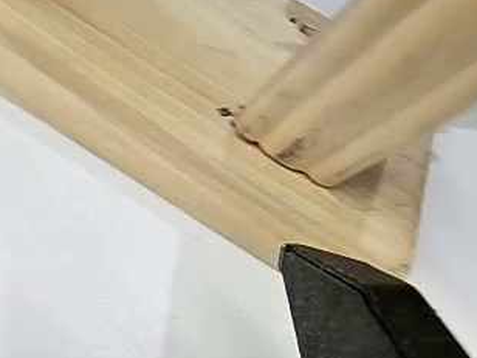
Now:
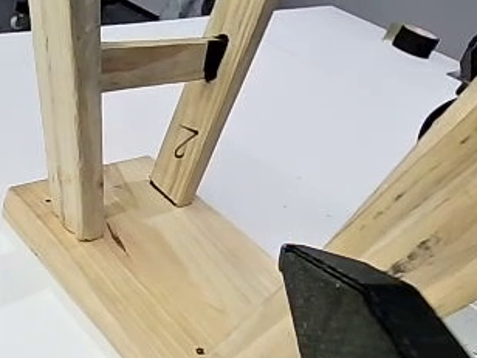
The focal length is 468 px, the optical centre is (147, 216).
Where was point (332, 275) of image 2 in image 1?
on the gripper
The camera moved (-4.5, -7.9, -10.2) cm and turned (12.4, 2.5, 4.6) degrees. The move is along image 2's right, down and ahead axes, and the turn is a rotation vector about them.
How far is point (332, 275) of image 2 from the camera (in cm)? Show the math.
Same point in image 1: it moves with the camera, so can't triangulate
Depth ≈ 8.0 cm
